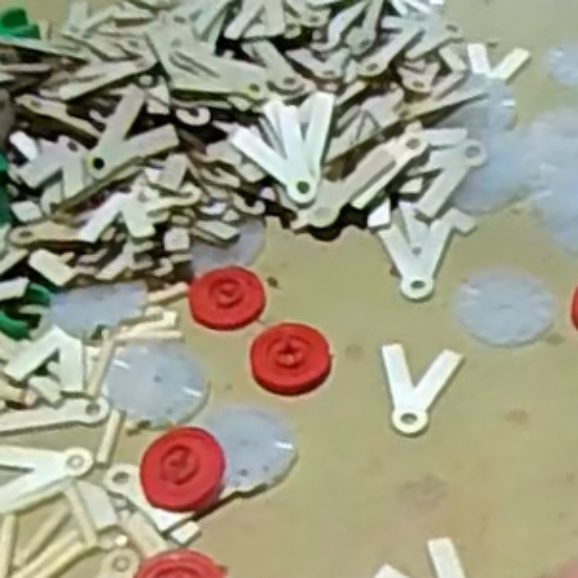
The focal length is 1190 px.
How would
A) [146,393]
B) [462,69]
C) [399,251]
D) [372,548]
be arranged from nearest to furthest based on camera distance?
1. [372,548]
2. [146,393]
3. [399,251]
4. [462,69]

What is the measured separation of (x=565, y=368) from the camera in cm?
47.7

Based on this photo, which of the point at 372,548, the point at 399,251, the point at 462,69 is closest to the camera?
the point at 372,548

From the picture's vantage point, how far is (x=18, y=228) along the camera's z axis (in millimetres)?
517

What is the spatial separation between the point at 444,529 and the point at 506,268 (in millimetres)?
135

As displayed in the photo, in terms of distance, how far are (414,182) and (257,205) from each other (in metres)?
0.071

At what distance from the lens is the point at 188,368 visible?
0.483 meters

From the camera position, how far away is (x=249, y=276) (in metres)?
0.513

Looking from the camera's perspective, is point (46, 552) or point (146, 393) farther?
point (146, 393)

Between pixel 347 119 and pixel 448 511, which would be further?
pixel 347 119

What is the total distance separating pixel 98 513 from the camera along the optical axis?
43.5 centimetres

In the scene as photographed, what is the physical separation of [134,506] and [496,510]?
13.3 cm

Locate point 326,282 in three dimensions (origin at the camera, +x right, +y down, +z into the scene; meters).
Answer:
(0.016, -0.003, 0.514)

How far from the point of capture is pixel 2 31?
62.5cm

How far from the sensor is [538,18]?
0.648 meters

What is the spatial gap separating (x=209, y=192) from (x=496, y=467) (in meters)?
0.180

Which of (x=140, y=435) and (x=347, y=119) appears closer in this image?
(x=140, y=435)

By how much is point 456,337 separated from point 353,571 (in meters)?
0.116

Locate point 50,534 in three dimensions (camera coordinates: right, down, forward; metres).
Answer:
(-0.088, 0.090, 0.431)

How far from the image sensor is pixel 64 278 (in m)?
0.500

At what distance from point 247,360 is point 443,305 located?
8.6 centimetres

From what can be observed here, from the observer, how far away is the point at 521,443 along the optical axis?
1.475 ft

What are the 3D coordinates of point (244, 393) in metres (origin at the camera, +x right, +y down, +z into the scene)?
(-0.018, 0.042, 0.474)
